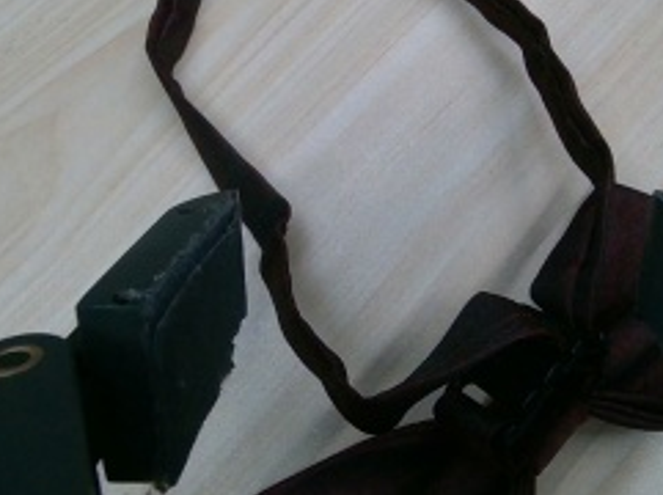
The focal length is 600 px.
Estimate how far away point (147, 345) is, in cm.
6.6
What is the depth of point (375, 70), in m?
0.171
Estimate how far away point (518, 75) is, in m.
0.166
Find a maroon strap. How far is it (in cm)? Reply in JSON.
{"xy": [568, 364], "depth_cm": 10.8}
